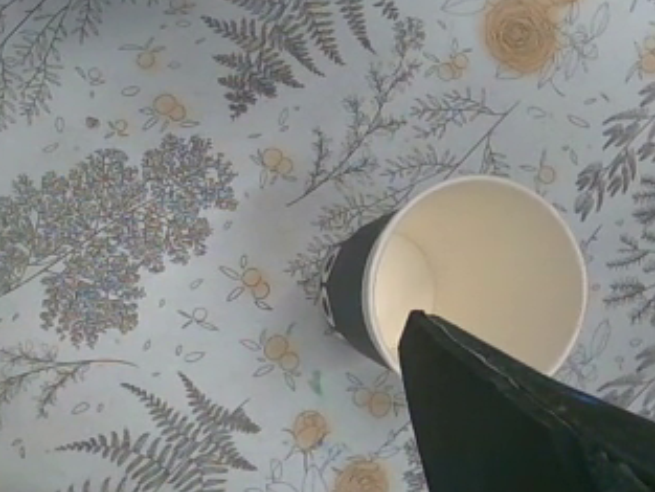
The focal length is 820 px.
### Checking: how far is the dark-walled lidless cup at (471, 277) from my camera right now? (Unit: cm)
I'd estimate 39.8 cm.

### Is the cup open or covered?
The cup is open at the top.

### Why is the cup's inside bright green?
It's cream, not green.

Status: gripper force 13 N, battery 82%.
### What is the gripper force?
13 N

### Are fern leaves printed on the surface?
Yes, there are.

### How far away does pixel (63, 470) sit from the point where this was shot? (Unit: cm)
It's 37.7 cm away.

